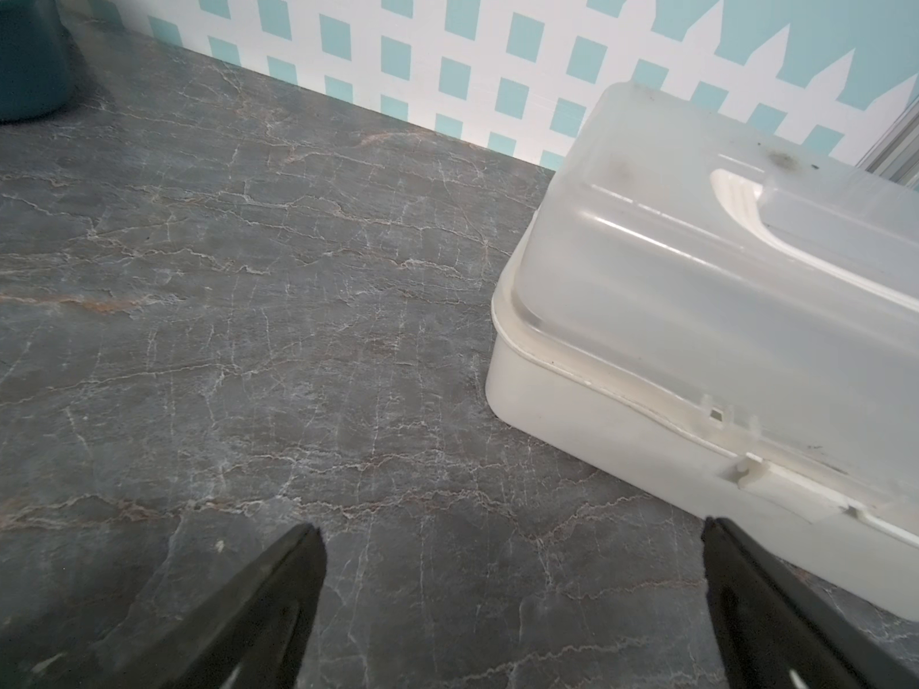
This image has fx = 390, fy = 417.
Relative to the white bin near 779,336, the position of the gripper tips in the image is lower.
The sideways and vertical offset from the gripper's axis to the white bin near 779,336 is 3.4 in to the right and 1.2 in up.
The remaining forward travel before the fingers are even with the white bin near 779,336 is 2.0 in.
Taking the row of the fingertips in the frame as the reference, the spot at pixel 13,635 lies below it.
